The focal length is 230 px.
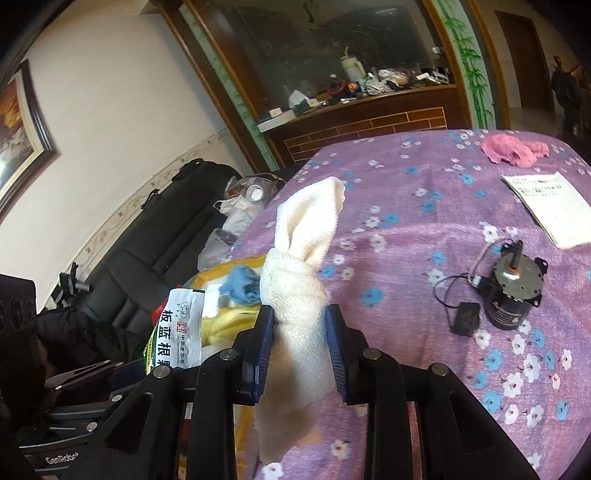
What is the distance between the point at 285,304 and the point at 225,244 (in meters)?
0.870

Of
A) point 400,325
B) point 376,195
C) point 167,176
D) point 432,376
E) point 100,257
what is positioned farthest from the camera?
point 167,176

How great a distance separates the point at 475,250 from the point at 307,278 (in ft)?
0.704

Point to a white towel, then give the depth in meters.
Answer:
(301, 266), 0.125 meters

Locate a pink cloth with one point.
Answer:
(513, 148)

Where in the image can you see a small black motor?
(512, 292)

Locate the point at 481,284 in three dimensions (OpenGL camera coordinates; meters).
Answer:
(0.173, -0.028, -0.166)

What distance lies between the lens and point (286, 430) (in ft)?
0.312

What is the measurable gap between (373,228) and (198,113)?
1499mm

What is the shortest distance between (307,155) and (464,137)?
3.171 feet

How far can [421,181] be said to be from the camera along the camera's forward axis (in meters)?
0.345

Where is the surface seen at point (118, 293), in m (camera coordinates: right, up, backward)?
(-0.752, -0.162, -0.738)

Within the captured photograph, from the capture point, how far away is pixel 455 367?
0.143 metres

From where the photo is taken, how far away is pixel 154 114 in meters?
0.979

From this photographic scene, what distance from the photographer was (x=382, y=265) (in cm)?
25.9

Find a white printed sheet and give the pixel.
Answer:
[550, 207]

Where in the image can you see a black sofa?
(174, 236)

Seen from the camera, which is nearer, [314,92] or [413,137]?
[413,137]

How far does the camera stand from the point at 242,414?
0.548 feet

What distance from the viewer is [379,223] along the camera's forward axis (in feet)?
1.036

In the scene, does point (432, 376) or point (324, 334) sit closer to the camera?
point (432, 376)

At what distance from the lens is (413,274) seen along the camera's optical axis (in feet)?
0.753
